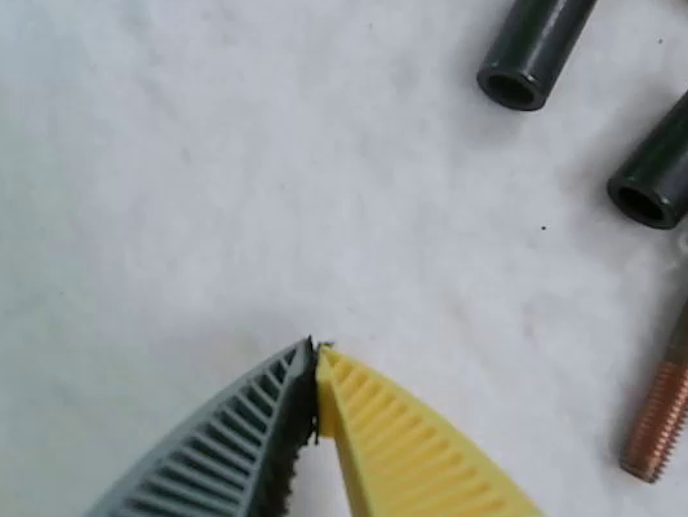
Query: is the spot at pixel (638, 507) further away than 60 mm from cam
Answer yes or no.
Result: Yes.
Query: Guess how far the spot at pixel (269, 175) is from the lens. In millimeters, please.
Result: Roughly 155 mm.
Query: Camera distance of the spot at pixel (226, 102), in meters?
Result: Roughly 0.159 m.
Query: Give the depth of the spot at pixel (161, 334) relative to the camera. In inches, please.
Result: Roughly 5.9 in.
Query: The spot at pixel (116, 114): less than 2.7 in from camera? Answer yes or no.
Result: No.
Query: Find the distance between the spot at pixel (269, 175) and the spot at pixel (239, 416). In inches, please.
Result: Roughly 2.8 in.
